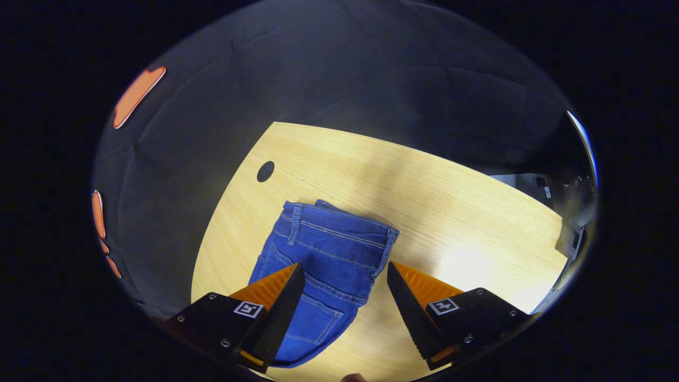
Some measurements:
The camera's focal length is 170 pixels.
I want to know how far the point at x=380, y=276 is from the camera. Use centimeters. 18.0 centimeters
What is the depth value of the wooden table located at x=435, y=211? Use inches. 7.4 inches
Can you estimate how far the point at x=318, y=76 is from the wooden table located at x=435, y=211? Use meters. 0.503 meters
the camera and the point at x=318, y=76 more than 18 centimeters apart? Yes
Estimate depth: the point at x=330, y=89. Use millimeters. 435 millimeters
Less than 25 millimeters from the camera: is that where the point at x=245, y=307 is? No
